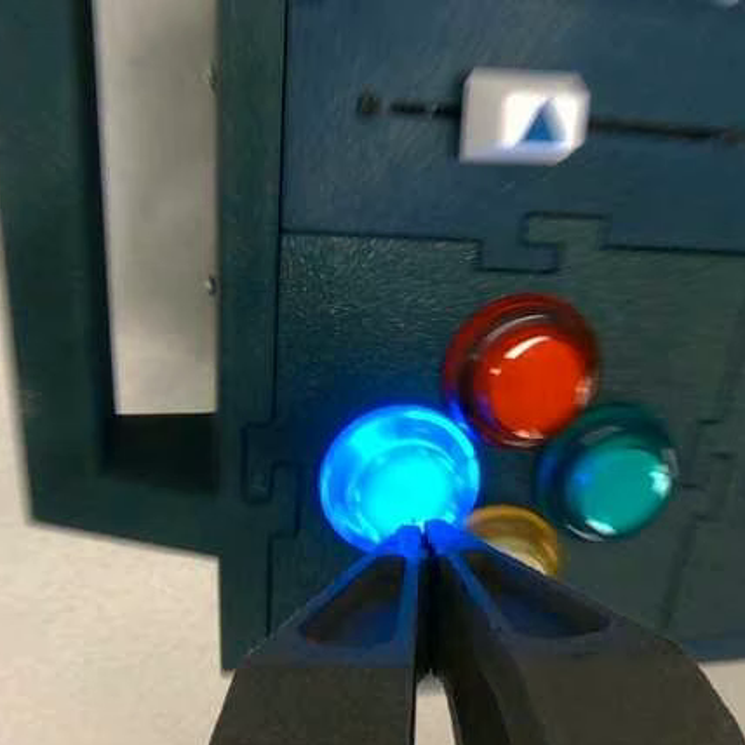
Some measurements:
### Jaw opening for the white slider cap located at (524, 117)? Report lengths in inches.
about 0.6 in

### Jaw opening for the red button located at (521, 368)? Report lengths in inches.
about 1.2 in

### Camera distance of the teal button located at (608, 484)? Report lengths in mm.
about 160 mm

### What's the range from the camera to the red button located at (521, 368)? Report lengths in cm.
about 14.5 cm

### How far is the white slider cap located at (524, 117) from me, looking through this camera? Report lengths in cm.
about 12.2 cm

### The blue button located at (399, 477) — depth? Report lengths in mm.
about 148 mm

